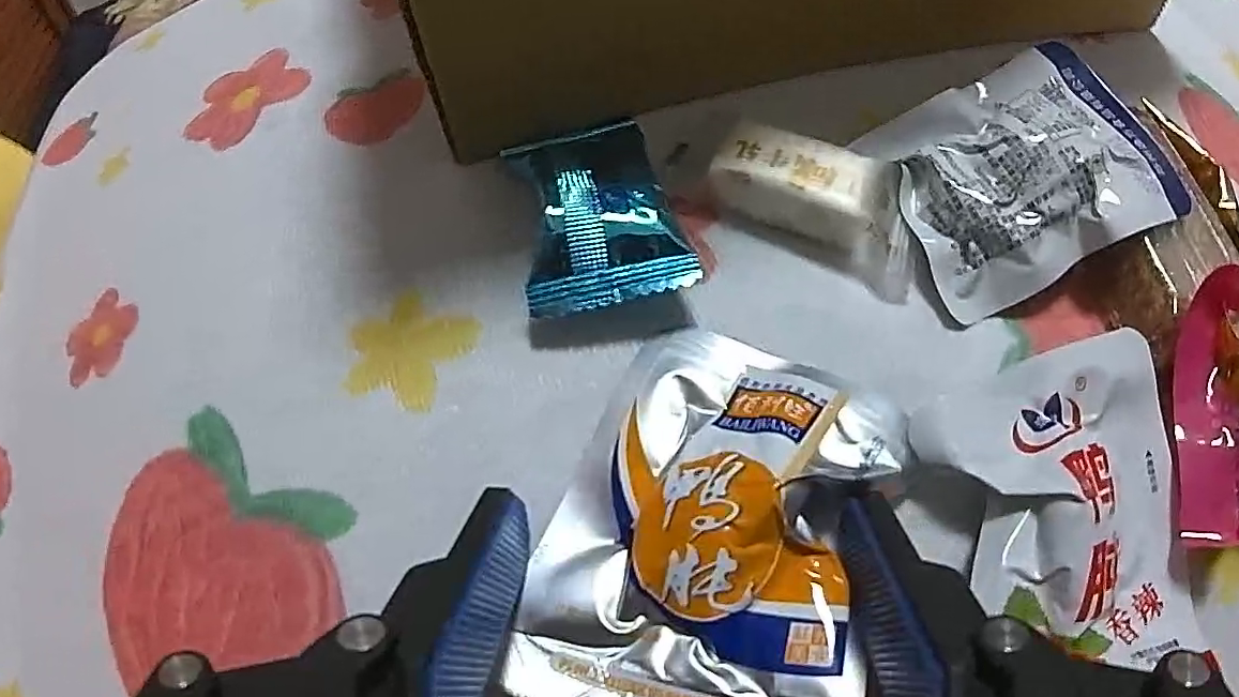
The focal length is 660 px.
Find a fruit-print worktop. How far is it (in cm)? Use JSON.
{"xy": [260, 288], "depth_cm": 15.0}
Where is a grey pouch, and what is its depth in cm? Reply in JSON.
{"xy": [1036, 184], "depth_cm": 14.2}
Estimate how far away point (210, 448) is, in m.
0.127
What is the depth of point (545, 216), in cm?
13.7
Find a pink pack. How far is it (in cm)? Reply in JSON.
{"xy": [1228, 417], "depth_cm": 11.5}
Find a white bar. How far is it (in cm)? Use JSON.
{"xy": [799, 179], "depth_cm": 14.8}
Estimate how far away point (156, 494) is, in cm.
12.0
